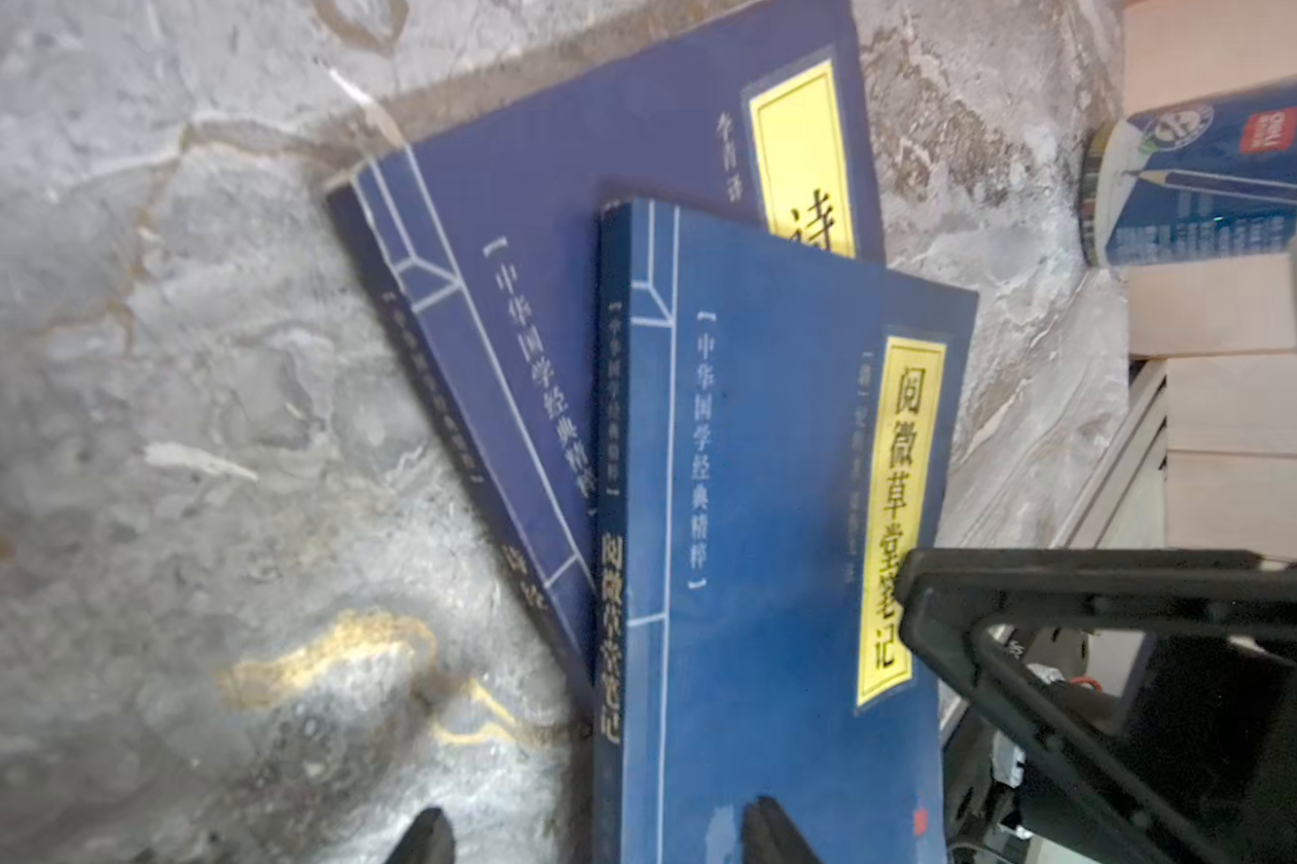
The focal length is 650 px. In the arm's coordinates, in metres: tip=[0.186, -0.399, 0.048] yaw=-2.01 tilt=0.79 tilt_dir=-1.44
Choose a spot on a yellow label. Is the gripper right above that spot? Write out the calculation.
Yellow label: at (917, 361)
Where the gripper would land: (485, 743)
Offset right in the image: about 0.115 m
Offset up in the image: about 0.067 m
Image right, in the arm's axes = (cos(yaw), sin(yaw)) = (cos(-2.01), sin(-2.01)) = (-0.425, -0.905)
Image up, in the arm's axes = (-sin(yaw), cos(yaw)) = (0.905, -0.425)
Move = offset right * image right + offset up * image up = 0.115 * (-0.425, -0.905) + 0.067 * (0.905, -0.425) = (0.012, -0.133) m
New position = tip + move = (0.186, -0.399) + (0.012, -0.133) = (0.198, -0.532) m
Distance to move = sqrt(0.012^2 + (-0.133)^2) = 0.134 m
Lined up (within 0.02 m)? 0.134 >= 0.02, so no
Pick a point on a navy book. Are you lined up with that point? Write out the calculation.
Navy book: at (780, 357)
Where the gripper would land: (485, 743)
Offset right in the image: about 0.058 m
Offset up in the image: about 0.066 m
Image right, in the arm's axes = (cos(yaw), sin(yaw)) = (cos(-2.01), sin(-2.01)) = (-0.425, -0.905)
Image up, in the arm's axes = (-sin(yaw), cos(yaw)) = (0.905, -0.425)
Move = offset right * image right + offset up * image up = 0.058 * (-0.425, -0.905) + 0.066 * (0.905, -0.425) = (0.035, -0.081) m
New position = tip + move = (0.186, -0.399) + (0.035, -0.081) = (0.221, -0.480) m
Distance to move = sqrt(0.035^2 + (-0.081)^2) = 0.088 m
Lined up (within 0.02 m)? 0.088 >= 0.02, so no
